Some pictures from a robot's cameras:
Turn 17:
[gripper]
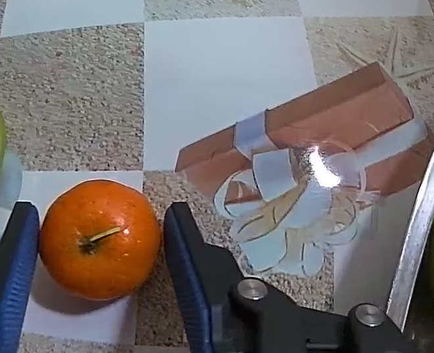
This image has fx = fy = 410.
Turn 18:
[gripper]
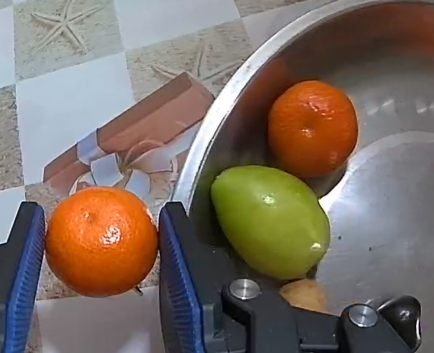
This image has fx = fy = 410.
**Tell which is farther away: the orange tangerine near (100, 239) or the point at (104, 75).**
the point at (104, 75)

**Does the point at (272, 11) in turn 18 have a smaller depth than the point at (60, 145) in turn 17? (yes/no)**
no

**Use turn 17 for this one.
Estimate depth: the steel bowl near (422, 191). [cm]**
10.9 centimeters

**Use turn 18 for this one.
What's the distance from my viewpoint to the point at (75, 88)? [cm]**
20.5 centimeters

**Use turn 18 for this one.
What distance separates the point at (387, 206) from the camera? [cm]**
18.3 centimeters

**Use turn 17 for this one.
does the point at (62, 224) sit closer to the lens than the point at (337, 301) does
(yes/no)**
yes

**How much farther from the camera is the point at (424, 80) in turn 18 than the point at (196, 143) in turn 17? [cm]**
4.6 centimeters

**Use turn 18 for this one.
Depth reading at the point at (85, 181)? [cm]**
19.4 centimeters

